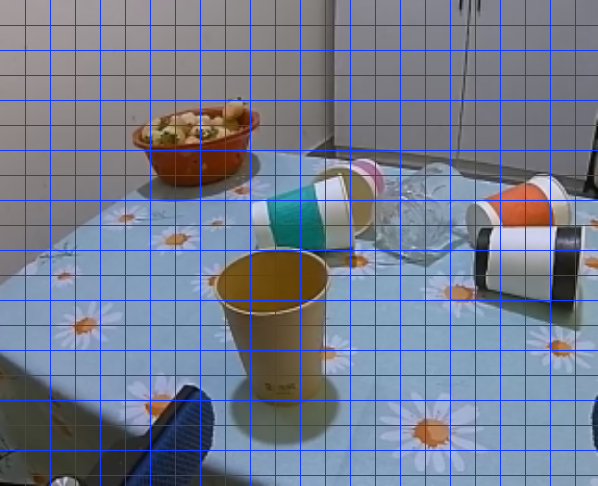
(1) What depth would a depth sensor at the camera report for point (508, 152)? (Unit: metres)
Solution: 1.6
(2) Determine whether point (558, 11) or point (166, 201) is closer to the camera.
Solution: point (166, 201)
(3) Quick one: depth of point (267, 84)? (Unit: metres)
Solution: 1.4
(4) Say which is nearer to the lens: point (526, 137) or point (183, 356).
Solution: point (183, 356)
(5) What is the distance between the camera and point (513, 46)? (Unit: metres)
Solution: 1.4
